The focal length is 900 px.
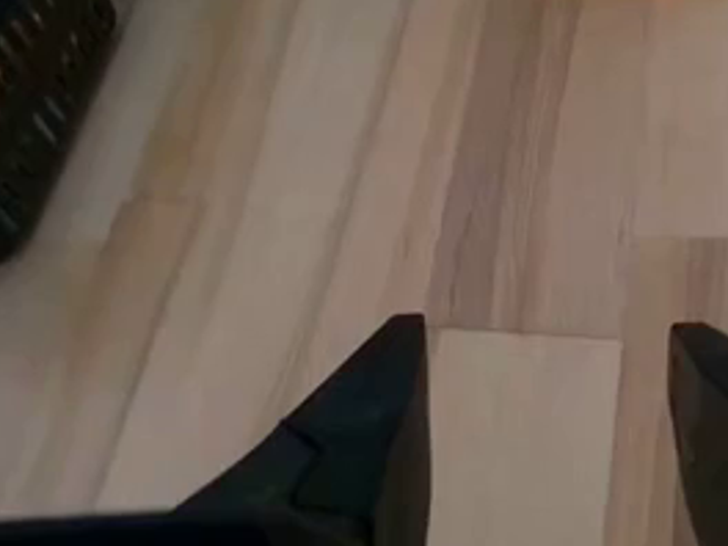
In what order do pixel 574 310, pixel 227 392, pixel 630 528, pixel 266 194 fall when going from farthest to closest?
pixel 266 194, pixel 227 392, pixel 574 310, pixel 630 528

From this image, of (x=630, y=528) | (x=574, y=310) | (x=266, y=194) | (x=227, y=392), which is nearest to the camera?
(x=630, y=528)

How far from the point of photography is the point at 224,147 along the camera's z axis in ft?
0.798

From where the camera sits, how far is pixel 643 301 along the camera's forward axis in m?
0.183

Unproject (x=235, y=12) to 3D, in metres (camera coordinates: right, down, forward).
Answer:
(-0.037, -0.076, 0.266)

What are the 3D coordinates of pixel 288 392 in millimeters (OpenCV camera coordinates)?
(-16, 26, 204)

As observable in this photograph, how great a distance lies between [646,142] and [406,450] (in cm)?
14.4

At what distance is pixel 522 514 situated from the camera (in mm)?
173

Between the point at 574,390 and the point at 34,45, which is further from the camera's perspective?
the point at 34,45

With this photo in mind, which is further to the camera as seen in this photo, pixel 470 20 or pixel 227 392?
pixel 470 20

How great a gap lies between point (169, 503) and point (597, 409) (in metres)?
0.093

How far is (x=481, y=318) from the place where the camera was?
0.195 meters

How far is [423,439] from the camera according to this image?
0.285 feet

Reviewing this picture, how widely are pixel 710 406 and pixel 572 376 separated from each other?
9.5 cm

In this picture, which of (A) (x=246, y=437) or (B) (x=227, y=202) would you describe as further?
(B) (x=227, y=202)

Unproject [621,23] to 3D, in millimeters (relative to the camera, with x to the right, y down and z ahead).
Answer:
(66, -64, 217)

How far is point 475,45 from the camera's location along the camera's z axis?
23.0cm

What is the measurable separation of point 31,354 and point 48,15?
0.087 meters

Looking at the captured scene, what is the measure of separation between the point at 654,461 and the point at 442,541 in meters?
0.044

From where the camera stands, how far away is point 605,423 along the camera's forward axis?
0.175 metres

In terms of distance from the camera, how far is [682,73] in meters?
0.205

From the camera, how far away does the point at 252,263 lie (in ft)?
0.731

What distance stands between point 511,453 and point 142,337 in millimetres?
95
